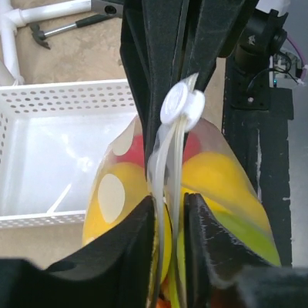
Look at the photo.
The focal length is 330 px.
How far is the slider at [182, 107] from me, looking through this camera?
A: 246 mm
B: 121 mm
B: 121 mm
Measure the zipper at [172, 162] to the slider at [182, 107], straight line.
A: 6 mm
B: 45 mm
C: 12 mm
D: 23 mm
D: 23 mm
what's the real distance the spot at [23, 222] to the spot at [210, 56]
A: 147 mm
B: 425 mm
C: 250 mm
B: 425 mm
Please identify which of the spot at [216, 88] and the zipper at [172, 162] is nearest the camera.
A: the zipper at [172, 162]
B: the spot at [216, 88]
A: the zipper at [172, 162]
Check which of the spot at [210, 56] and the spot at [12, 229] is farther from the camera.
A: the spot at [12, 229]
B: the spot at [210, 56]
A: the spot at [12, 229]
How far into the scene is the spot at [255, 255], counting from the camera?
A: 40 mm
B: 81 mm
B: 81 mm
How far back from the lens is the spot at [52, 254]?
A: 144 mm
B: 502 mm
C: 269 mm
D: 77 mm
B: 502 mm
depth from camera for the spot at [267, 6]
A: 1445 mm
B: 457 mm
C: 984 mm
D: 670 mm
B: 457 mm
